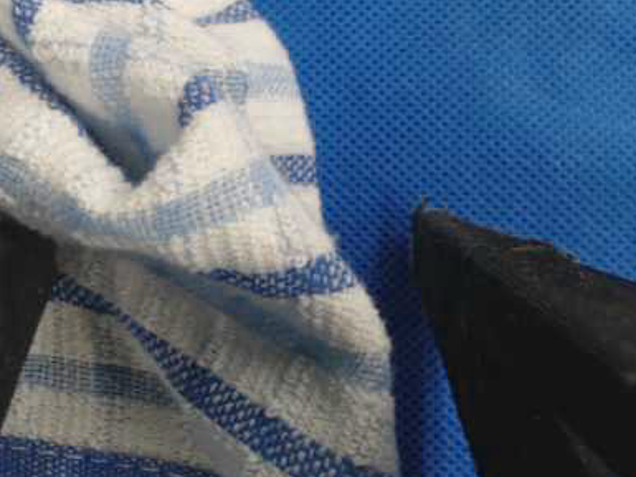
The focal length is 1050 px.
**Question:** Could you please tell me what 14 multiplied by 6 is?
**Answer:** 14 multiplied by 6 is 84.

**Question:** Estimate how far from the lens the spot at (42, 471) is. Measure in inches.
**Answer:** 6.0 in

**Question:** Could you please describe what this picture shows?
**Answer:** A crumpled white cloth with blue stripes lies on a textured blue surface, with dark gripper fingers visible at the left and right edges.

**Question:** Let me check the distance from the towel at (119, 144) to the spot at (98, 37). Measure in inches.
**Answer:** 1.0 in

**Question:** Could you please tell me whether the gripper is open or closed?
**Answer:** It is open.

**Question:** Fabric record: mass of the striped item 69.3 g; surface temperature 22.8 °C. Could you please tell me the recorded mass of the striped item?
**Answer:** 69.3 g

**Question:** Who's farther from the camera here, the towel at (119, 144) or the spot at (98, 37)?
**Answer:** the towel at (119, 144)

**Question:** Tell me the distance between the camera and the spot at (101, 462). Measure in inches.
**Answer:** 5.4 in

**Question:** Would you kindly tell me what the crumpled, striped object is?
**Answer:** It is a woven cloth that looks like a kitchen towel.

